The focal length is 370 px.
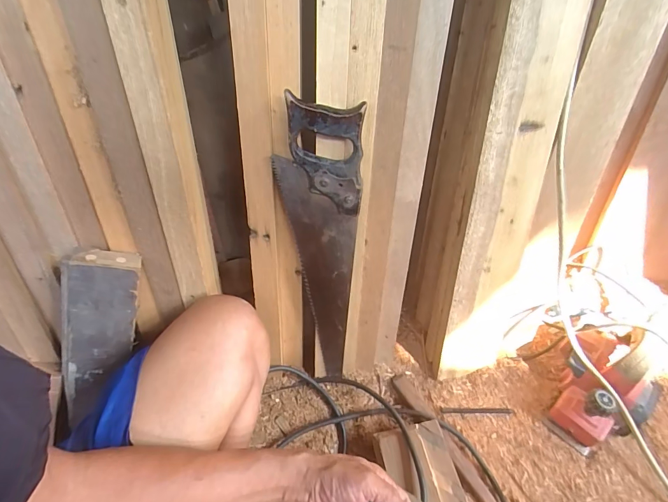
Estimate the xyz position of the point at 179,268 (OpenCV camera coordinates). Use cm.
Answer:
(-20.3, 2.3, 47.4)

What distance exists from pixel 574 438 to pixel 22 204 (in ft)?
2.893

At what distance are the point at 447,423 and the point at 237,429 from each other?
1.299 feet

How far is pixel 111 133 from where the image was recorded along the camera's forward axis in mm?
370

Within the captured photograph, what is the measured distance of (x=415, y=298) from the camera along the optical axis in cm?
79.6

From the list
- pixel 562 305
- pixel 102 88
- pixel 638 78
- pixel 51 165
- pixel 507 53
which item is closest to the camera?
pixel 102 88

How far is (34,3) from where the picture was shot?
0.306 metres

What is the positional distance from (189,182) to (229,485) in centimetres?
33.0

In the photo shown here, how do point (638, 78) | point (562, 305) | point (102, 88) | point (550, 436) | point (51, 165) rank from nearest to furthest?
1. point (102, 88)
2. point (51, 165)
3. point (638, 78)
4. point (550, 436)
5. point (562, 305)

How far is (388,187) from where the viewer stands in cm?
50.6

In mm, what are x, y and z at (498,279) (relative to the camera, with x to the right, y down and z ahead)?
(275, 48, 625)

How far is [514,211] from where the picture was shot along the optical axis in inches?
22.73

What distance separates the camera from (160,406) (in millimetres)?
379

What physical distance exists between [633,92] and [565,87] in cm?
10.8

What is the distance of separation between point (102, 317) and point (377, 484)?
0.375 m

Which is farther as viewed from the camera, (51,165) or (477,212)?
(477,212)

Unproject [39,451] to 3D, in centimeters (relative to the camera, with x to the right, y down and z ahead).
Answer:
(-22.2, 15.1, 26.4)

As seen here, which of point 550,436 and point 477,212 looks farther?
point 550,436

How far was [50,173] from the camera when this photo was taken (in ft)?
1.280

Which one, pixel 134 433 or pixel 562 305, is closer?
pixel 134 433

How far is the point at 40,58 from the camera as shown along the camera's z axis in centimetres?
33.3

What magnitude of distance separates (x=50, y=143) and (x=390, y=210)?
409 millimetres

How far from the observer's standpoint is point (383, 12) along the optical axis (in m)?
0.410
